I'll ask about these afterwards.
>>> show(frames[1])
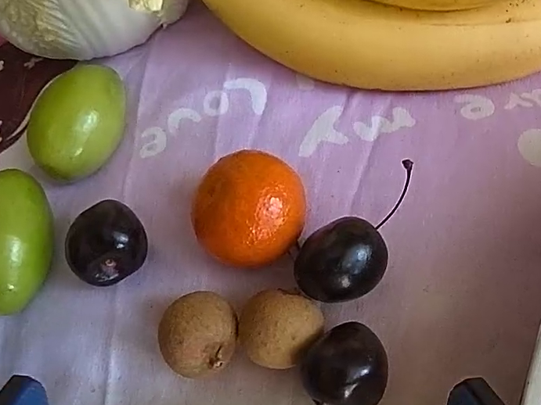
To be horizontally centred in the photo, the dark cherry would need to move right.
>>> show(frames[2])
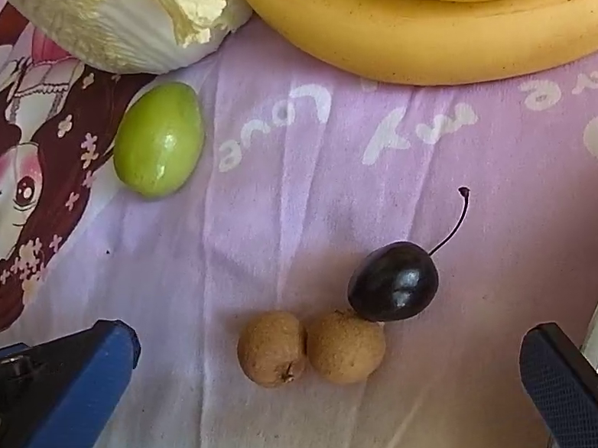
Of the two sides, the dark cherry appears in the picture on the right.
